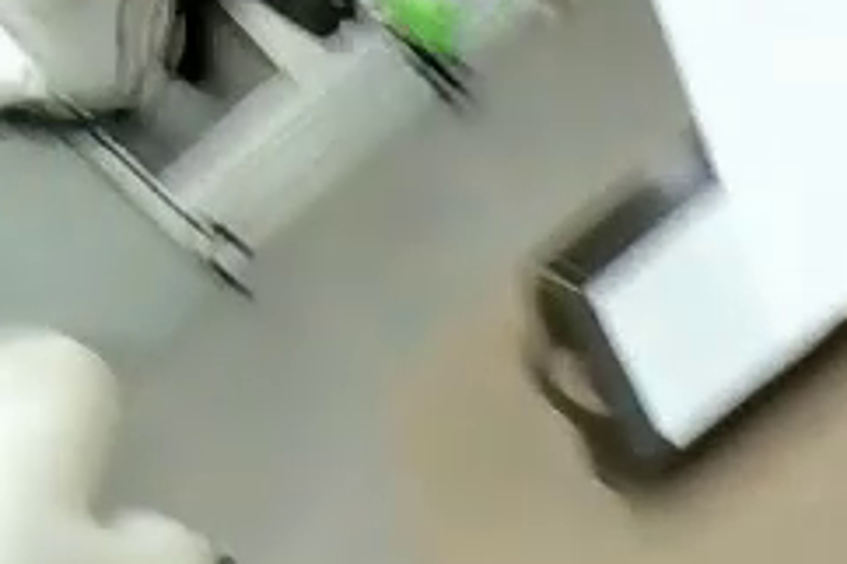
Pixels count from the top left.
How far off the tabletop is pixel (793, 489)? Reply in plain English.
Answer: Its height is 0.000 m.
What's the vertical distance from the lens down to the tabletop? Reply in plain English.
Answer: The camera is at 0.437 m.
